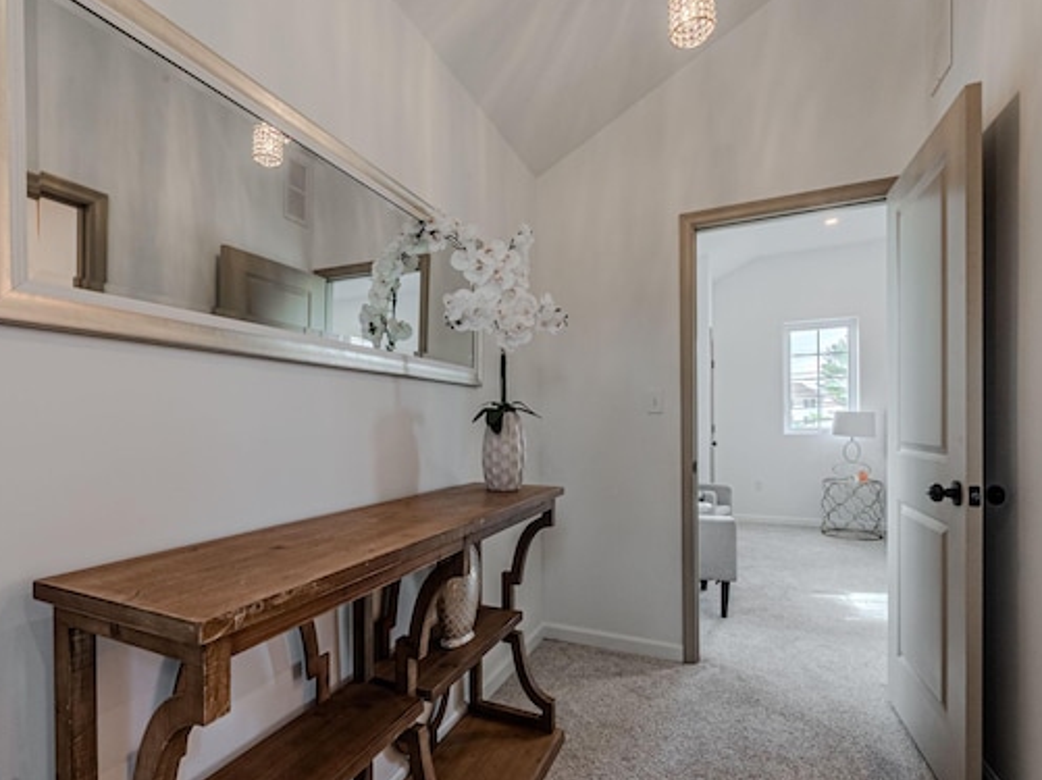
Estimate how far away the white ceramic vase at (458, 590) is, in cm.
164.1
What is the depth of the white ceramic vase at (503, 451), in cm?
181.0
